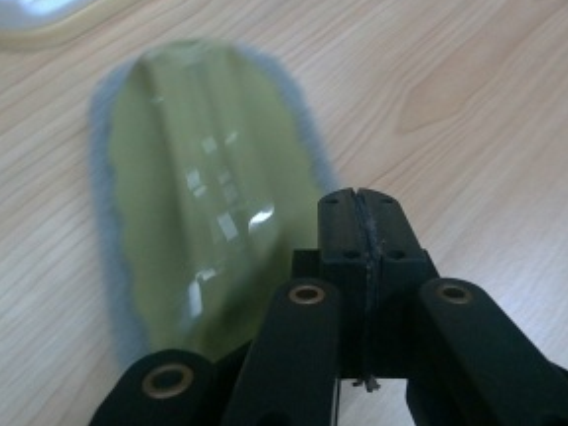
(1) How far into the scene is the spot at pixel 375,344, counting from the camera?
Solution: 0.08 metres.
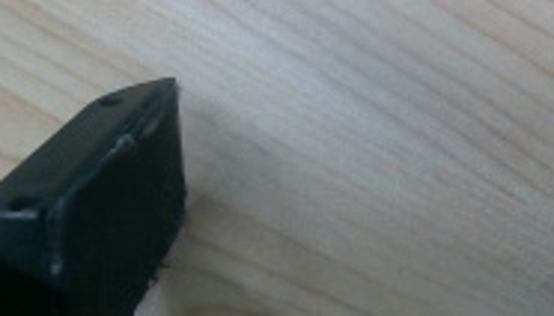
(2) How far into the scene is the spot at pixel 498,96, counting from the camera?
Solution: 0.11 metres.
